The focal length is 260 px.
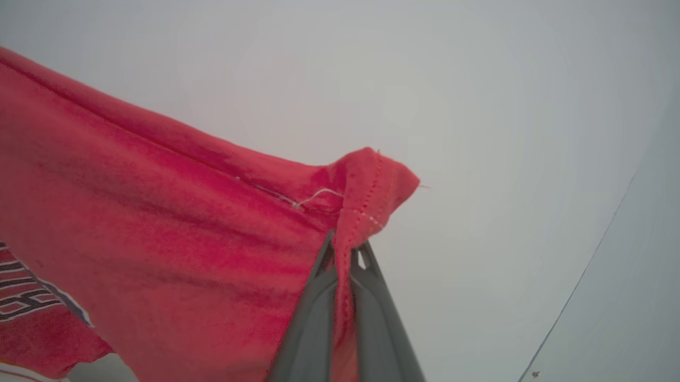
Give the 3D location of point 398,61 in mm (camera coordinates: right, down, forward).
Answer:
(70, -183, 320)

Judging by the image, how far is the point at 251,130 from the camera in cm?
34.2

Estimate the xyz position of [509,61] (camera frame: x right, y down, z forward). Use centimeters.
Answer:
(20.5, -18.1, 31.2)

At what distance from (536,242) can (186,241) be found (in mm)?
399

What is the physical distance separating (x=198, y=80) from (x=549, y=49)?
1.416 feet

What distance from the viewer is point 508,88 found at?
1.038 ft

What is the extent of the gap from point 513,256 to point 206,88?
0.455 meters

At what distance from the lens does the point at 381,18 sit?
1.036 feet

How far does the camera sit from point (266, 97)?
1.090ft

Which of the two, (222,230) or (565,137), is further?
(565,137)

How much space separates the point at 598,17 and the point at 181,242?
0.512 m

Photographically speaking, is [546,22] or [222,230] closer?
[222,230]

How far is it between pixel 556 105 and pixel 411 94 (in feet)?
0.586

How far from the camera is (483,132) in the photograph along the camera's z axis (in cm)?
32.8

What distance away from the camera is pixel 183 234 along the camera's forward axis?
0.586 feet

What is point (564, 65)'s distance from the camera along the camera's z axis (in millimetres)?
307

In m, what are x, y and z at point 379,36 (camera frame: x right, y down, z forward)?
(0.047, -0.212, 0.318)

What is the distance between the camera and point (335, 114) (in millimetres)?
333

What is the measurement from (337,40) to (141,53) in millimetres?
251

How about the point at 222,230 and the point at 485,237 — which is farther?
the point at 485,237

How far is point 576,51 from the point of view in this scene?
30.2cm
